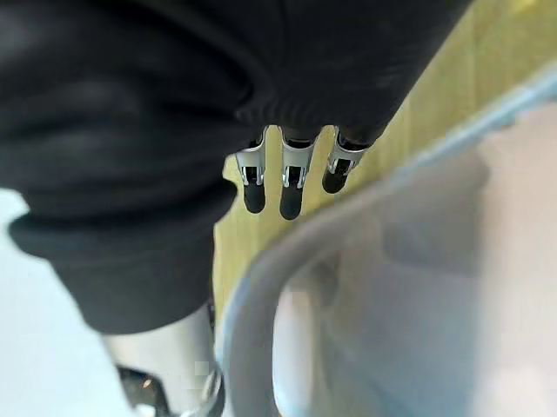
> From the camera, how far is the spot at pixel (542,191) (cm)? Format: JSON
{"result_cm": 8.3}
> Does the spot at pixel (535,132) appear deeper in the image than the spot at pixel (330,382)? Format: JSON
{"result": false}
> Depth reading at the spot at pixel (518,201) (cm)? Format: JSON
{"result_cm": 8.8}
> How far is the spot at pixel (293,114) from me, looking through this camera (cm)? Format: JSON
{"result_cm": 6.8}
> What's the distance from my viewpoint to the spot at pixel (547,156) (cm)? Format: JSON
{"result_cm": 8.3}
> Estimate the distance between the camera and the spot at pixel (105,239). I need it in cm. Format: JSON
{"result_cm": 4.9}
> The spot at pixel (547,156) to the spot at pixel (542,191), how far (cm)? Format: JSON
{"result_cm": 1.1}
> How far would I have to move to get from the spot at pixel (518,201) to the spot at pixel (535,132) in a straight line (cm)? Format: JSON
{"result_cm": 2.4}
